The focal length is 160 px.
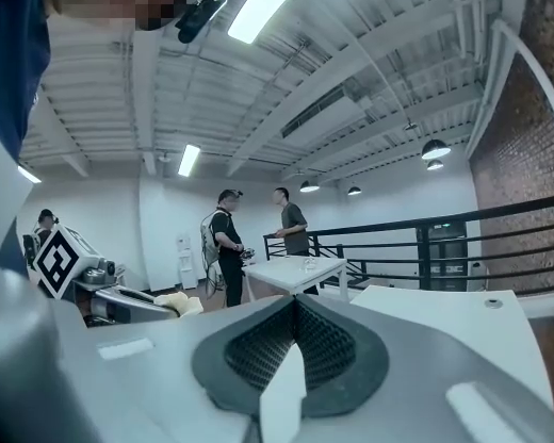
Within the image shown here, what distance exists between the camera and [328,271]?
3.470 ft

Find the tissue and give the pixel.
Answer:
(178, 304)

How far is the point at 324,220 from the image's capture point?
5.509 m

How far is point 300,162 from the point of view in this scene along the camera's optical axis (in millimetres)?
4099

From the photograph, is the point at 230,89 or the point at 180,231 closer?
the point at 230,89

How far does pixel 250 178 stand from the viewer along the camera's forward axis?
4382 mm

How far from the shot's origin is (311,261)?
132.8 centimetres

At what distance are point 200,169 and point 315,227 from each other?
12.532ft

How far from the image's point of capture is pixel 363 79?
1472mm

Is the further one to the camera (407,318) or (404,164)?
(404,164)

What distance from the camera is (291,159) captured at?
13.371 feet

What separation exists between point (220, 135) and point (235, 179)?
1.502 meters

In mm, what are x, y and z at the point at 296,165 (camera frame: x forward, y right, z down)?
(4231, 515, -1530)

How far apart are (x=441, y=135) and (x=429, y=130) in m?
0.360

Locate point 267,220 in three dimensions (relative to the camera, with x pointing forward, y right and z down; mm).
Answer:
(4518, -256, -16)

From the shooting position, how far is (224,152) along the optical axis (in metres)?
3.396

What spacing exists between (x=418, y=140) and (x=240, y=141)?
13.677ft

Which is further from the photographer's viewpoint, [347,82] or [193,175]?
[193,175]
